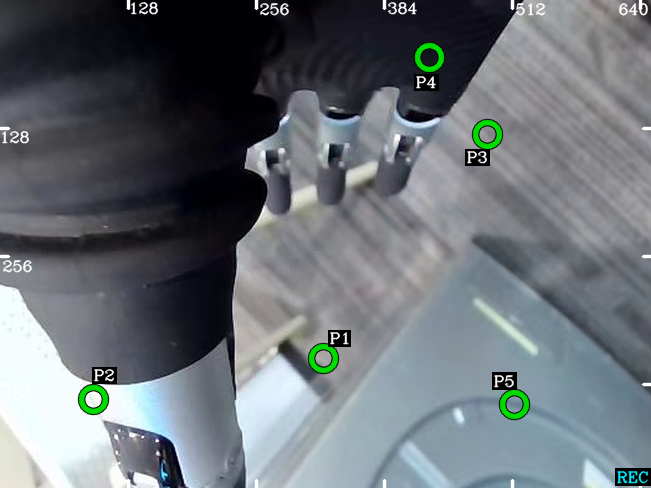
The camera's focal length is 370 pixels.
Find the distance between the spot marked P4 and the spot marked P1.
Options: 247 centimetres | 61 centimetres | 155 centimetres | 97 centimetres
97 centimetres
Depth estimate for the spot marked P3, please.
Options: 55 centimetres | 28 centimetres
55 centimetres
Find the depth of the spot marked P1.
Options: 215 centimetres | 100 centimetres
100 centimetres
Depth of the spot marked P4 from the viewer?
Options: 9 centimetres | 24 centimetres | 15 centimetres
9 centimetres
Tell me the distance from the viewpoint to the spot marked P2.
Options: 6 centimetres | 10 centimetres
6 centimetres
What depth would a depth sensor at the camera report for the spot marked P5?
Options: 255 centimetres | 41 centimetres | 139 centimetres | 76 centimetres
41 centimetres
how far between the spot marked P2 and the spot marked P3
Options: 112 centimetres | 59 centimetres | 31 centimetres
59 centimetres
